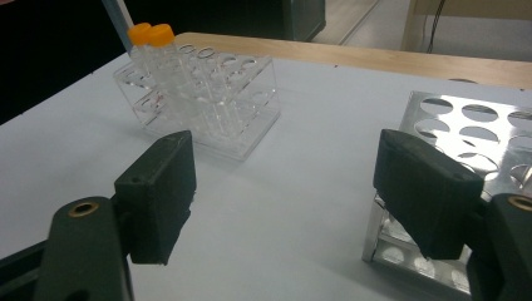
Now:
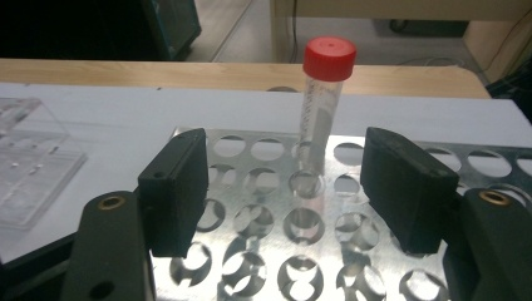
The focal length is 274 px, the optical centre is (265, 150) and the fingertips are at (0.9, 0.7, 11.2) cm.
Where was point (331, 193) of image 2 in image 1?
out of view
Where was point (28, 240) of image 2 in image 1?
[243, 168]
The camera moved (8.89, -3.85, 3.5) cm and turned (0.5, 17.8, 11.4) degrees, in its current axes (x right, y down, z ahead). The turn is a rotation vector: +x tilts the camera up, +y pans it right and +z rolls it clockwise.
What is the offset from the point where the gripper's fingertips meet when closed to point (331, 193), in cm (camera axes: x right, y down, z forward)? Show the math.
Match in image 1: out of view, so can't triangulate
Depth by eye ≈ 13.5 cm
Right of the camera = (x - centre x) · depth / focal length = (331 - 265) · 13.5 / 274 = 3.3 cm
Down from the camera = (y - centre y) · depth / focal length = (193 - 150) · 13.5 / 274 = 2.1 cm
From the fingertips = (right, down, depth) - fingertips = (3.3, 2.1, 13.5) - (0.9, 0.7, 11.2) = (2.4, 1.4, 2.3) cm
If I closed now, would that point be between the fingertips? no
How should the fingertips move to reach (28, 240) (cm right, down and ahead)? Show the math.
Match in image 1: (243, 168)
Lens distortion: small
Corrected for the turn = (243, 168) rotated by (-0.5, -17.8, -11.4) degrees = (157, 185)
Disparity in x = 157 - 28 = 129 px
Pixels from centre = 157 - 265 = -108 px
Depth = (focal length · move right - pixels from centre · move ahead) / disparity = (274 · 8.89 - (-108) · 3.5) / 129 = (2435.86 - (-378)) / 129 = 2813.86 / 129 = 21.8 cm
Right of the camera ≈ -19.1 cm
Down from the camera ≈ 7.3 cm
From the fingertips = (right, down, depth) - fingertips = (-19.1, 7.3, 21.8) - (0.9, 0.7, 11.2) = (-20.0, 6.6, 10.6) cm
If I closed now, would that point be between the fingertips? no
